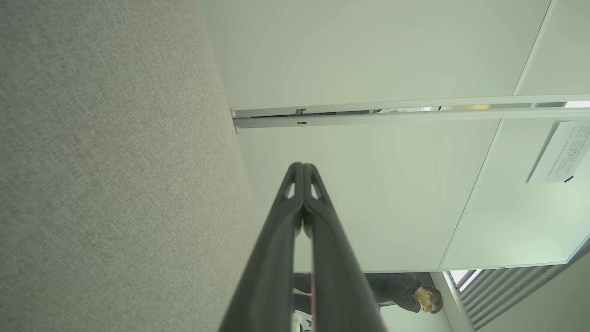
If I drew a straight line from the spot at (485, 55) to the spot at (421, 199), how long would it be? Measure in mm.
~569 mm
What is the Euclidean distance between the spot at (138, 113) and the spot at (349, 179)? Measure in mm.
~822 mm
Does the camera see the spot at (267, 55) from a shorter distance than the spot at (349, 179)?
yes
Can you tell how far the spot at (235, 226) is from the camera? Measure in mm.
~417 mm
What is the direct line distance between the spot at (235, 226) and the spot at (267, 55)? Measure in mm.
~523 mm
